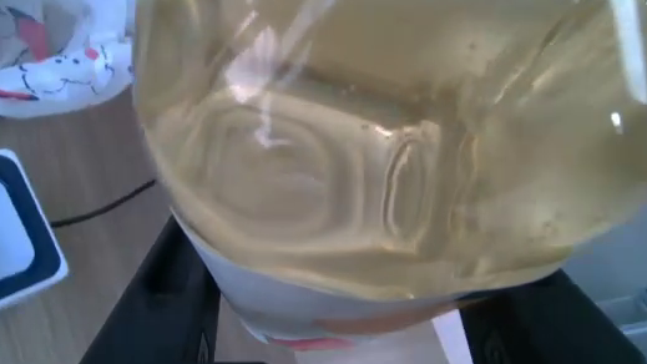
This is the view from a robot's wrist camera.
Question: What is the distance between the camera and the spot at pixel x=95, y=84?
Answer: Seen from the camera, the spot at pixel x=95, y=84 lies at a depth of 0.333 m.

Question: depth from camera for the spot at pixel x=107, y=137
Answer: The estimated depth of the spot at pixel x=107, y=137 from the camera is 0.406 m.

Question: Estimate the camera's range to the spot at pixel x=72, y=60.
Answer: The camera's distance to the spot at pixel x=72, y=60 comes out to 0.327 m.

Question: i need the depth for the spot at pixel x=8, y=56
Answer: By my estimate, the spot at pixel x=8, y=56 is 0.337 m from the camera.

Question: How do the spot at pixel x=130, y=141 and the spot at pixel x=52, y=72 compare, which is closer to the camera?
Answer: Checking the spot at pixel x=130, y=141 against the spot at pixel x=52, y=72, the one with less depth is the spot at pixel x=52, y=72.

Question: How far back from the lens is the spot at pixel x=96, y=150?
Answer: The camera is separated from the spot at pixel x=96, y=150 by 0.389 m.

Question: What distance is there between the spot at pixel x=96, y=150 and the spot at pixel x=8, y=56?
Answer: The actual distance between the spot at pixel x=96, y=150 and the spot at pixel x=8, y=56 is close to 0.108 m.

